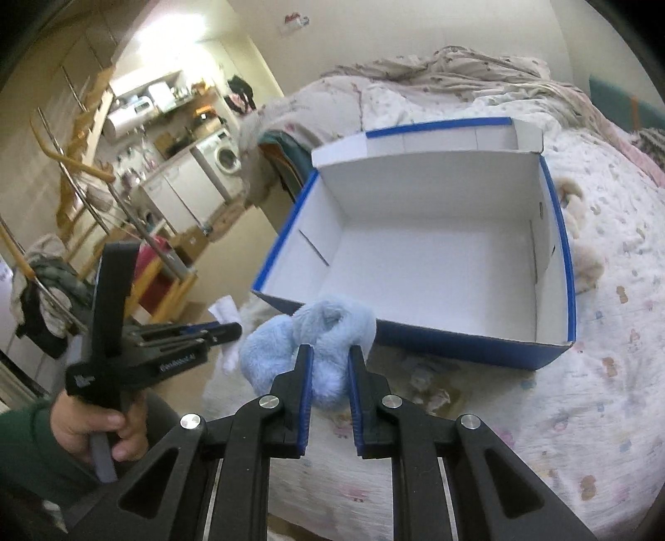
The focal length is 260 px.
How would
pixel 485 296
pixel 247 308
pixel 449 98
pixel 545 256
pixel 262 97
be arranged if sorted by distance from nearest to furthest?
pixel 545 256
pixel 485 296
pixel 247 308
pixel 449 98
pixel 262 97

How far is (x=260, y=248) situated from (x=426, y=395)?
155.3 centimetres

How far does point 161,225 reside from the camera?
6.627ft

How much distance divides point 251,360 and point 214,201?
2970mm

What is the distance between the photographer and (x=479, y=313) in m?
0.277

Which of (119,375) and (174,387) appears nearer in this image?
(119,375)

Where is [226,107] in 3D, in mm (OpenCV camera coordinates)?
(-1315, -2275, 2427)

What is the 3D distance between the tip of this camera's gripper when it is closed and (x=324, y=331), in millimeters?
16

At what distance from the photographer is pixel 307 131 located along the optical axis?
2.006 ft

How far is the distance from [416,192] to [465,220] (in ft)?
0.293

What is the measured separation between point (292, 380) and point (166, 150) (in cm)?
345.2

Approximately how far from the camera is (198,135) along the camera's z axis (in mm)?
2395

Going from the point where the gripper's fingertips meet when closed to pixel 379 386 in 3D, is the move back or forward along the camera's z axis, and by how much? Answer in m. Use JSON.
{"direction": "back", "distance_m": 0.040}

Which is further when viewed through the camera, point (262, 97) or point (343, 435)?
point (262, 97)

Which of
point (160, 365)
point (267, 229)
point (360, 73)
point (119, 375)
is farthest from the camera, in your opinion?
point (267, 229)

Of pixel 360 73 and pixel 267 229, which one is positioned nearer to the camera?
pixel 360 73

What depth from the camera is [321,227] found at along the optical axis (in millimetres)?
403

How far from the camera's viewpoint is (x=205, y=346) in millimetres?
182

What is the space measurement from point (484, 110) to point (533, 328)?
0.930 meters

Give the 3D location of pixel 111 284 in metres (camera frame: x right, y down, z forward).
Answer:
(-0.146, -0.002, 0.124)

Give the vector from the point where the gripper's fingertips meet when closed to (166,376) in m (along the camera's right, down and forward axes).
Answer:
(-0.118, 0.026, 0.018)

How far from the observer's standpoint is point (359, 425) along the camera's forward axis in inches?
2.85

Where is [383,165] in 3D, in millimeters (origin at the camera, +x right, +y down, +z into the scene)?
(76, -175, 329)

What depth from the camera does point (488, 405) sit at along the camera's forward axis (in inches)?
8.40

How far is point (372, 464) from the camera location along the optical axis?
22.0 centimetres

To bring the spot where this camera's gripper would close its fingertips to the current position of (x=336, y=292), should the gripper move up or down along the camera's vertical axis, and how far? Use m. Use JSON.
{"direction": "up", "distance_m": 0.031}

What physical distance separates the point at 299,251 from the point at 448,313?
0.222 meters
